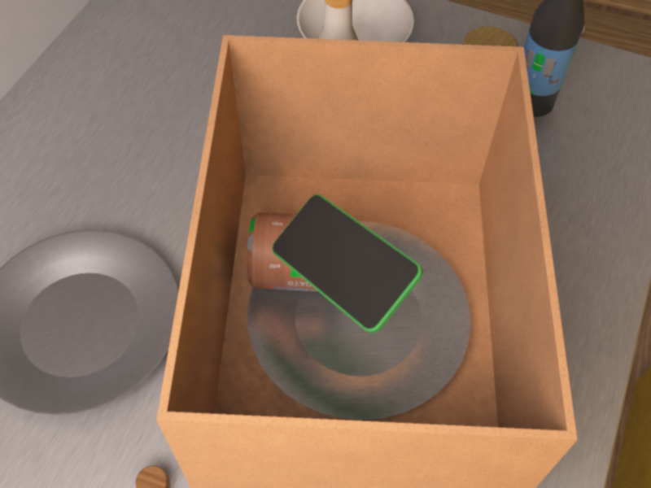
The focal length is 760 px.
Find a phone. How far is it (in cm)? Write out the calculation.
Location: (347, 263)
Edge pixels: (321, 293), (371, 230)
Size in the image = √((371 − 321)² + (293 − 230)²) = 80 px
Actual size ≈ 7.6 cm
Distance from the camera = focal length × actual size / size in the image = 760 × 7.6 / 80 = 72.2 cm
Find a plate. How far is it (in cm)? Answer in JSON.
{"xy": [82, 320], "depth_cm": 83.1}
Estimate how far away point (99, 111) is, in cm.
100.2
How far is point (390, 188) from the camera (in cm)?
93.4
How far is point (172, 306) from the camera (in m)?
0.823
